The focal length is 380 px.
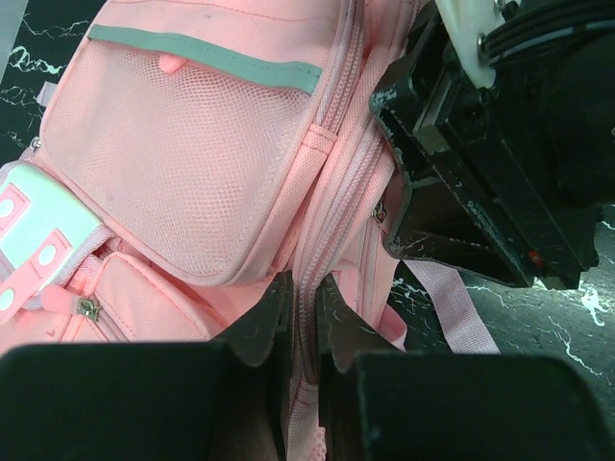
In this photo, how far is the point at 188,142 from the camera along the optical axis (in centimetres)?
16.2

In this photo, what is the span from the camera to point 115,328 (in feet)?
0.60

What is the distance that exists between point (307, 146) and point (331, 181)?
14mm

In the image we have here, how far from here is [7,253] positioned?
0.23 metres

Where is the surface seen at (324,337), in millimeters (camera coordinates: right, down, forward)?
(4, 24, 88)

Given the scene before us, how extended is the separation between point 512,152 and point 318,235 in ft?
0.20

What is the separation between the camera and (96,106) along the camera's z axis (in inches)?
8.46

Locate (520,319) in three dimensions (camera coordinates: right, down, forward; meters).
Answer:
(0.139, 0.056, 0.244)

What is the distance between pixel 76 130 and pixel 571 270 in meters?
0.26

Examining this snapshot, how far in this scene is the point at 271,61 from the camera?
0.459 ft

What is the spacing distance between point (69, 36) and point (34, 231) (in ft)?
0.99

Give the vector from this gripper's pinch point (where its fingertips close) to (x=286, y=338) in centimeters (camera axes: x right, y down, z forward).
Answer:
(-0.4, 0.8, -5.1)

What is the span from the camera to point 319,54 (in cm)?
12.8

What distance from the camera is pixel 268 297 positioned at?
11.3 cm

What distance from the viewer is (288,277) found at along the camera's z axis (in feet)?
0.44

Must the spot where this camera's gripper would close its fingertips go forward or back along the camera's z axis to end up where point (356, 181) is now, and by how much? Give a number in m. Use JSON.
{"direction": "back", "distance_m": 0.025}

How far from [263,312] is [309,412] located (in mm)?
48

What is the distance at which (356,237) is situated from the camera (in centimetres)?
14.0

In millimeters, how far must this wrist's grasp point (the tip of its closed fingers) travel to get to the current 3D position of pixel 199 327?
48

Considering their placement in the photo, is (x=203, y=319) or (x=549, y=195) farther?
(x=203, y=319)

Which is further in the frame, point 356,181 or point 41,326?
point 41,326

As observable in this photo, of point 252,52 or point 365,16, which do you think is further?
point 252,52

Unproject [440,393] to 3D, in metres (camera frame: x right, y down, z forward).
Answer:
(0.011, 0.013, 0.031)

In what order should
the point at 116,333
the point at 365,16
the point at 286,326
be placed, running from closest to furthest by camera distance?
the point at 286,326
the point at 365,16
the point at 116,333

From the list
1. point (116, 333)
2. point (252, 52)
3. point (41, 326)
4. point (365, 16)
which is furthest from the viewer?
point (41, 326)

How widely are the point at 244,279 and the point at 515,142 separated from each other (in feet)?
0.32

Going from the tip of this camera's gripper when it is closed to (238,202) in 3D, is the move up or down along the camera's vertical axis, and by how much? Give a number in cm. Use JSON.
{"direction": "up", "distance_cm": 3.1}
